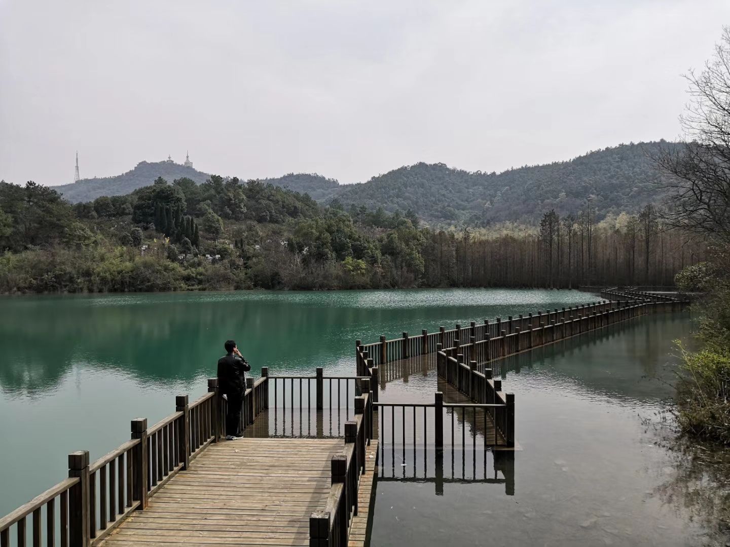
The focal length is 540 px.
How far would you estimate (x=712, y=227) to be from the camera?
13.7m

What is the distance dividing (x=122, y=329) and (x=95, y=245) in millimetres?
42740

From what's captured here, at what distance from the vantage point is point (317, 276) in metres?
64.9

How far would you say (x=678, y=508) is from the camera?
5938mm

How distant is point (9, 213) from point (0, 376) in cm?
6169

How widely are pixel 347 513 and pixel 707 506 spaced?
430 cm

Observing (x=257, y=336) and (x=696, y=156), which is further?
(x=257, y=336)

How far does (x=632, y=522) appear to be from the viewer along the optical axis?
5637 mm

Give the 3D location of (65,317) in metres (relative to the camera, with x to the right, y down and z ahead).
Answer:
(-18.39, 2.72, 33.09)

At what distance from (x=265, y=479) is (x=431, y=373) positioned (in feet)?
29.3

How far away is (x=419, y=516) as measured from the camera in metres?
5.97

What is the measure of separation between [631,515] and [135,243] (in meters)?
72.1

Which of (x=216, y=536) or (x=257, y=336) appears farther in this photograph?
(x=257, y=336)

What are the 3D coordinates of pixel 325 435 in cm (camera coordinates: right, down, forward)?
(-65, 267, 891)

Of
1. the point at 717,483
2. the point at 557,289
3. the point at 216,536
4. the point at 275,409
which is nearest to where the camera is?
the point at 216,536

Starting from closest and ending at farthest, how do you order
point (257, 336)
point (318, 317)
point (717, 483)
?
point (717, 483)
point (257, 336)
point (318, 317)

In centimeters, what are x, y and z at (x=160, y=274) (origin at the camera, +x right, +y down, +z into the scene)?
(-2339, 9, 6169)

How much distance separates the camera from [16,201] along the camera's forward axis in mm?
69125

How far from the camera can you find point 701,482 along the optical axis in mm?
6629

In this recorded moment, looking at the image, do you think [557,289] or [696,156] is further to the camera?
[557,289]

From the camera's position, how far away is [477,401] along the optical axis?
993 centimetres

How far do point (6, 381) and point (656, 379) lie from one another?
59.6 ft

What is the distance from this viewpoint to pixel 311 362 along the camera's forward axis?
1767 centimetres
